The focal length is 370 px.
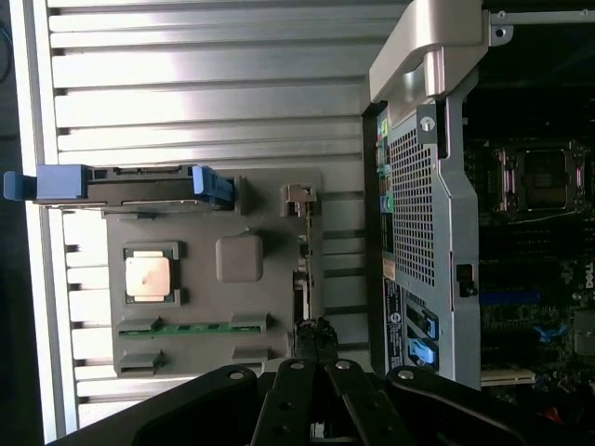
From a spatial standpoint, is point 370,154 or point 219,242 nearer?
point 219,242

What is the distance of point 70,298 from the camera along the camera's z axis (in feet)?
1.228

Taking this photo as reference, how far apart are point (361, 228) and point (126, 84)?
281 mm

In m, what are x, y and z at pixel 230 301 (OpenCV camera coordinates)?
(-0.068, 0.076, 0.373)

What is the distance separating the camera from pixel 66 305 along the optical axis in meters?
0.373

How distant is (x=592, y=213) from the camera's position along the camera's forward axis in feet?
1.208

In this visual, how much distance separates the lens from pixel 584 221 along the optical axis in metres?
0.367

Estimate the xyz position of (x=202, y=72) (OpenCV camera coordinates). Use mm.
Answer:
(-96, -158, 371)

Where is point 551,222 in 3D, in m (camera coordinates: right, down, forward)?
(0.257, -0.005, 0.365)

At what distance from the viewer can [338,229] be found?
380mm

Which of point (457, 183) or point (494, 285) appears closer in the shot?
point (457, 183)

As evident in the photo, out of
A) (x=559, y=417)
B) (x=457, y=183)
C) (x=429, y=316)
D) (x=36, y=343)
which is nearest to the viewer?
(x=457, y=183)

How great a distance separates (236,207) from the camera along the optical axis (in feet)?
1.091

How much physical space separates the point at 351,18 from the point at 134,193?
0.953 ft

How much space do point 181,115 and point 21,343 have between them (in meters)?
1.329

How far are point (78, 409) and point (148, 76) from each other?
13.94 inches

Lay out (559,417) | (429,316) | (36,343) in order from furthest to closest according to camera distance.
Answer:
(36,343) > (559,417) > (429,316)

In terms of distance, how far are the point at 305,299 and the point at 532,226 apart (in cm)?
24.6

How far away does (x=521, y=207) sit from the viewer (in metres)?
0.361

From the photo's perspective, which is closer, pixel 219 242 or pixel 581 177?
pixel 219 242

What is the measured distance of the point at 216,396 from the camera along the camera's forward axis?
0.092m

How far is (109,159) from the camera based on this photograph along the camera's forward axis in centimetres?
37.2

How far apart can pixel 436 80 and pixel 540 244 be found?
9.61 inches
